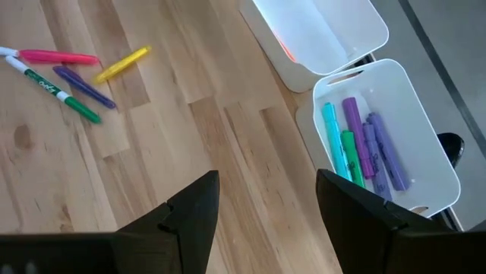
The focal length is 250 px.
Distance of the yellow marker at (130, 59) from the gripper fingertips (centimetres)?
Distance is 30.2 centimetres.
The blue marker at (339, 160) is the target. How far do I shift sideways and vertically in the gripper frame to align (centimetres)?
Shift 11.7 centimetres to the right and 9.4 centimetres down.
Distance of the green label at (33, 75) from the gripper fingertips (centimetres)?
Distance is 35.2 centimetres.
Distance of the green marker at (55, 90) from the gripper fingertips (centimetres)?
Distance is 32.5 centimetres.
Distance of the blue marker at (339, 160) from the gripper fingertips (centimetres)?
Distance is 26.0 centimetres.
